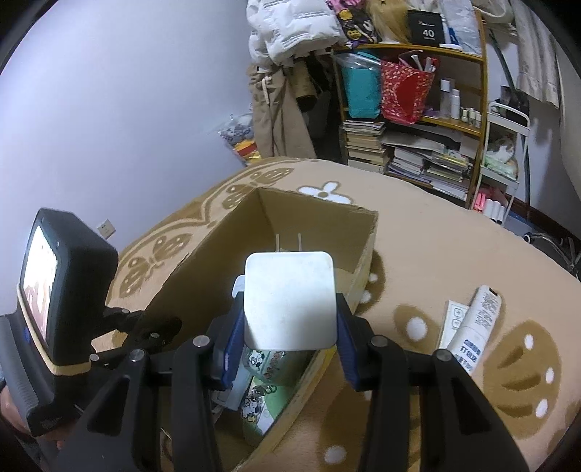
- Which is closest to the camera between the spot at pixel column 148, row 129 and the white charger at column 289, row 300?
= white charger at column 289, row 300
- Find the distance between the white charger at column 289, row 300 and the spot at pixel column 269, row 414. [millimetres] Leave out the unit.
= 146
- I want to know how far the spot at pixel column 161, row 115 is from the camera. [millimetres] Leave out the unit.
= 885
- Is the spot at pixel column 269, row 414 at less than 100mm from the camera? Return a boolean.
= false
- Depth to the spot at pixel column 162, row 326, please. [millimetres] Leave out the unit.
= 165
